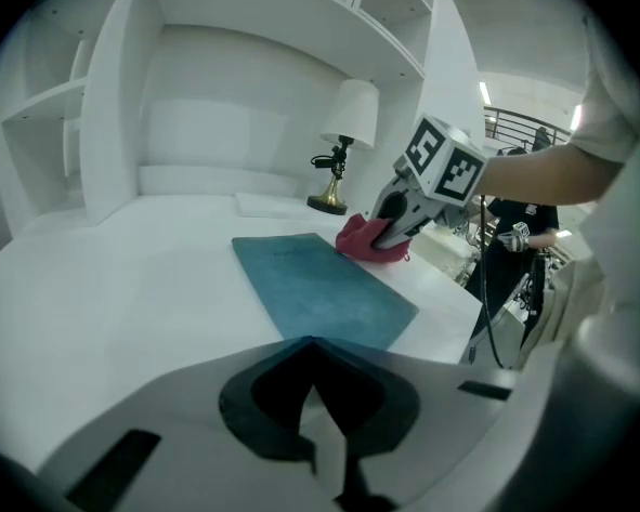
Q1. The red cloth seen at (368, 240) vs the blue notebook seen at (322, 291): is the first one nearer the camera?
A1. No

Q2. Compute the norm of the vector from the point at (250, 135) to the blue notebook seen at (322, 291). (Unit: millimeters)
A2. About 514 mm apart.

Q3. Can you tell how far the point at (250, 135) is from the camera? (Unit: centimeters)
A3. I'd say 40.6 cm.

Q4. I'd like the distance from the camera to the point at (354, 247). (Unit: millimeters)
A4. I'd estimate 247 mm.

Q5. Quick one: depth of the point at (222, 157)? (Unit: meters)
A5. 0.396 m.

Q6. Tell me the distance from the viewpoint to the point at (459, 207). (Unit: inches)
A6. 6.5 in from the camera.

